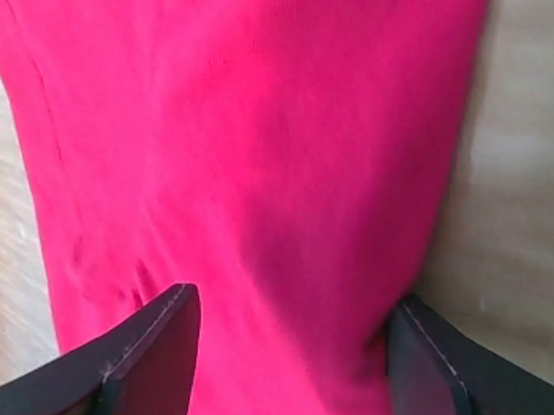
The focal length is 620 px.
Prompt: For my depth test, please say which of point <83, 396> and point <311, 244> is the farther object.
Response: point <311, 244>

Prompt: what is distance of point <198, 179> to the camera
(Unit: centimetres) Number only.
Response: 17

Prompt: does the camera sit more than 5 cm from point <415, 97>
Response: Yes

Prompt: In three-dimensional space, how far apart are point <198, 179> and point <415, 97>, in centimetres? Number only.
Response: 7

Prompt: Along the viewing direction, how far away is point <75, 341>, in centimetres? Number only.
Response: 28

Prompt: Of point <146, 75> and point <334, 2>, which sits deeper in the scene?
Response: point <146, 75>

